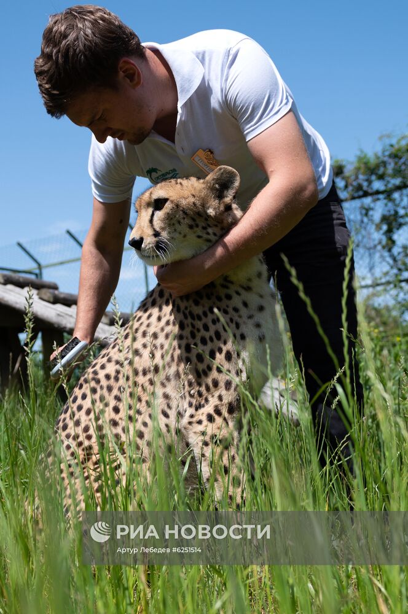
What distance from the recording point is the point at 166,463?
159cm

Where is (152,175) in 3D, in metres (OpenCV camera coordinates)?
(-0.22, -0.56, 2.47)

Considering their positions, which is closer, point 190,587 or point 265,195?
point 190,587

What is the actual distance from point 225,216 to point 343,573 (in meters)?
1.39

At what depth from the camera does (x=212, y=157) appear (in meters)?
2.22

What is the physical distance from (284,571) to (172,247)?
1410mm

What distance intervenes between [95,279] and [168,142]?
0.75 m

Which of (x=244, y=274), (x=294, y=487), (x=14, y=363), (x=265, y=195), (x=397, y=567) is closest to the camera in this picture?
(x=397, y=567)

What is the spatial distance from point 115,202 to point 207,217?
551 millimetres

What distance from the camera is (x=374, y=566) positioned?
1.20 metres

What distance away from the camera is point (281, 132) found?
6.31 ft

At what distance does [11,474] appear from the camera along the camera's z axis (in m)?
1.53

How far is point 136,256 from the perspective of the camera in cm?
236

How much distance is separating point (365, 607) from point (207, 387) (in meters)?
1.17

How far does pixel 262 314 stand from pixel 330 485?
32.0 inches

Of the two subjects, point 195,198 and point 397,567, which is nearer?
point 397,567

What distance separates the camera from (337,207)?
2.43 metres

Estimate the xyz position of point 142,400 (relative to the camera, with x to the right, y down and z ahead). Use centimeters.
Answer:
(-23, 35, 218)

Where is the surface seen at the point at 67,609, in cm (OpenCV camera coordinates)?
(-22, 49, 94)

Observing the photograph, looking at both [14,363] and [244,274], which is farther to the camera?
[14,363]

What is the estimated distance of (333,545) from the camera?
4.45 feet

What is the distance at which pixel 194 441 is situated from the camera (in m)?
2.04

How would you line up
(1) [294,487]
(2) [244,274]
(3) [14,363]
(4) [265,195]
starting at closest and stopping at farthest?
(1) [294,487], (4) [265,195], (2) [244,274], (3) [14,363]
